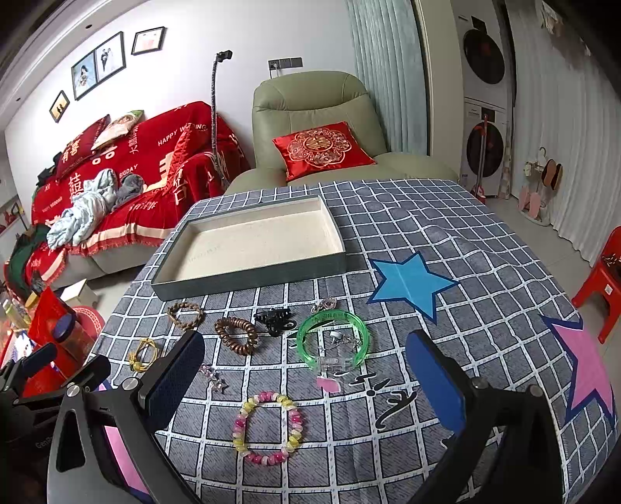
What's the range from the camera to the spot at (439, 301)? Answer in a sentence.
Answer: The scene depth at the spot at (439, 301) is 10.3 inches.
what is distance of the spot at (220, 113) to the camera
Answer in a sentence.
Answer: Along the camera's viewing axis, the spot at (220, 113) is 58.4 inches out.
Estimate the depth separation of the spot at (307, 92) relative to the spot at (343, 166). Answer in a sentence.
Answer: Depth-wise, the spot at (307, 92) exceeds the spot at (343, 166) by 6.7 inches.
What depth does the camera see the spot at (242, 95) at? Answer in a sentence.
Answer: In camera coordinates, the spot at (242, 95) has a depth of 56.6 inches.
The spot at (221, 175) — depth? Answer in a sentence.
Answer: From the lens, the spot at (221, 175) is about 39.1 inches away.
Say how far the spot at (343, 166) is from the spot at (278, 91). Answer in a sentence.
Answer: Measured in 3D, the distance from the spot at (343, 166) to the spot at (278, 91) is 27.6 inches.
